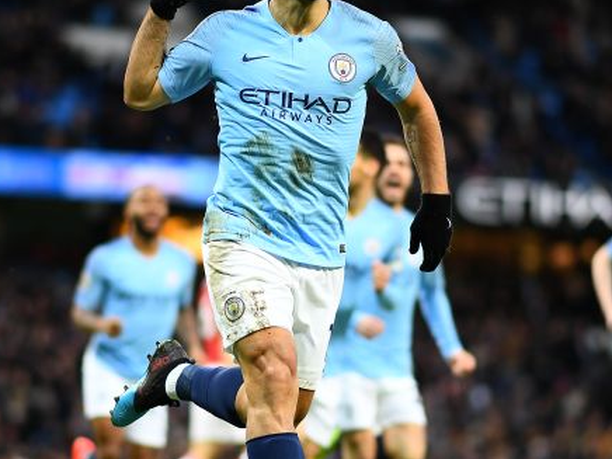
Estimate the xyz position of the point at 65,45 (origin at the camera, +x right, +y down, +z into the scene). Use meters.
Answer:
(-4.24, -3.24, 29.16)

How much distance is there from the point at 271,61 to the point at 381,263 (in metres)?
4.30

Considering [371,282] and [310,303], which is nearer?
[310,303]

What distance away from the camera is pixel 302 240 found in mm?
6661

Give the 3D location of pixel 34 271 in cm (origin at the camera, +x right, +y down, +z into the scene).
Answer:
(-480, 74, 2919)

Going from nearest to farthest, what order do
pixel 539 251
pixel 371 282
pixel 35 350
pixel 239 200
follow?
pixel 239 200, pixel 371 282, pixel 35 350, pixel 539 251

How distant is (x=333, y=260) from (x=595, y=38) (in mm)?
29007

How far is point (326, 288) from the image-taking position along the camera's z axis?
673cm

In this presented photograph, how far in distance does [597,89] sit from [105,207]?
34.0ft

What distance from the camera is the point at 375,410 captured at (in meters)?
11.2

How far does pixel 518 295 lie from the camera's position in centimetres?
3384

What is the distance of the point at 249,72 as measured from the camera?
21.9 ft

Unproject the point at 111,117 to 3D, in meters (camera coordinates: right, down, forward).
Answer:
(-3.27, -1.89, 27.81)

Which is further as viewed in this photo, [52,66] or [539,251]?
[539,251]

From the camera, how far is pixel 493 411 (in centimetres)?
2784

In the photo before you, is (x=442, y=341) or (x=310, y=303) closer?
(x=310, y=303)

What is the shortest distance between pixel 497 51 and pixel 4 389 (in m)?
14.3

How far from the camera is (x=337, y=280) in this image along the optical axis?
6.80 meters

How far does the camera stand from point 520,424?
91.3 feet

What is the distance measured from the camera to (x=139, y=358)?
41.1ft

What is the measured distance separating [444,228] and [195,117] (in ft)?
71.5

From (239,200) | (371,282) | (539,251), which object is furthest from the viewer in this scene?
(539,251)

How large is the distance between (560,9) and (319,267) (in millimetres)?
29869
